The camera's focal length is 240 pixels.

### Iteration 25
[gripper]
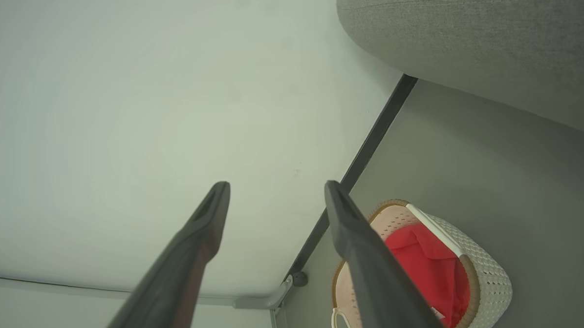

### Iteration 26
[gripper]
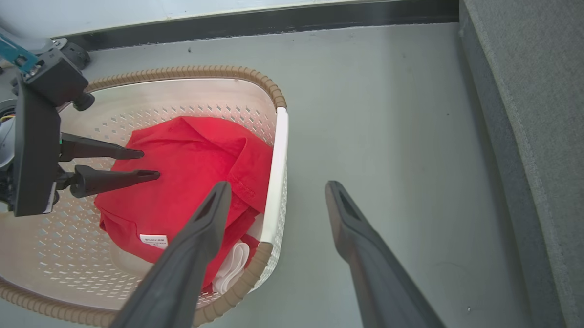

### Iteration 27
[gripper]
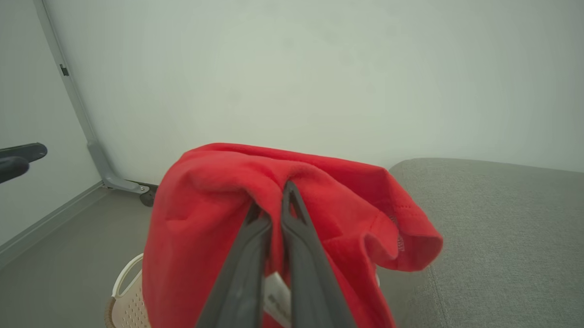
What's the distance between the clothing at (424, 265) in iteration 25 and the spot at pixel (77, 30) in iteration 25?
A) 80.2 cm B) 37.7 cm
A)
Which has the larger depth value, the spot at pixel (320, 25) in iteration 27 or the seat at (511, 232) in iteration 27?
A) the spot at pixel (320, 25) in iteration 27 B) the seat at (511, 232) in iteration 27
A)
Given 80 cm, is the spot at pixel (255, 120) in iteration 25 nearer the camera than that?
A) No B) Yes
B)
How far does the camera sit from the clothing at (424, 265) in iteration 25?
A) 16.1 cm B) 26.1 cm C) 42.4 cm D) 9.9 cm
C)
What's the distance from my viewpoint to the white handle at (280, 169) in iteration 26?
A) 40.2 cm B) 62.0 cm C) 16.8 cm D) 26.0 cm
C)
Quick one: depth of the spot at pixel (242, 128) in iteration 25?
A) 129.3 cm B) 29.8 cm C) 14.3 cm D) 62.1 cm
D)
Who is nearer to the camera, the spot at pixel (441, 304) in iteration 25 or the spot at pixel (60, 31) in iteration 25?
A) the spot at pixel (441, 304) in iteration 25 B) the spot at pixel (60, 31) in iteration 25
A)
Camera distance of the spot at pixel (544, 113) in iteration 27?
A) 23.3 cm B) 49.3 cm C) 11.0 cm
B)
